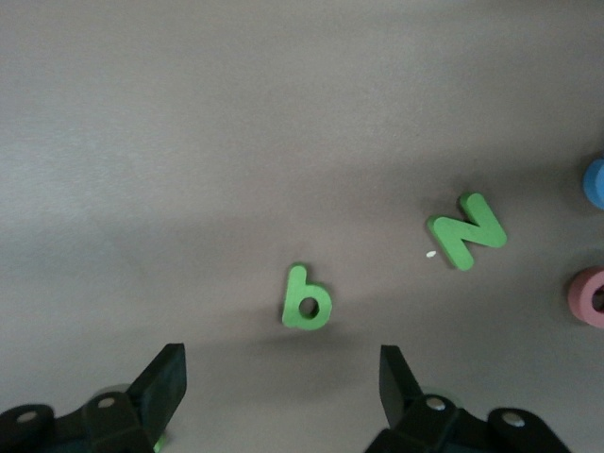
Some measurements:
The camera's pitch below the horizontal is 82 deg.
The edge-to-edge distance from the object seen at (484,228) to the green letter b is 6 cm.
